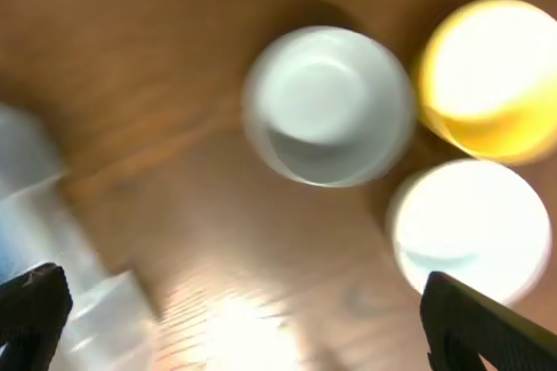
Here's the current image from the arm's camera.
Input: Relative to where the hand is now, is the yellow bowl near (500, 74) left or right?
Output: Right
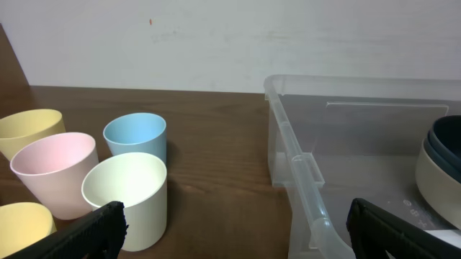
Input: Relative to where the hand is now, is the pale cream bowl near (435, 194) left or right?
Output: Right
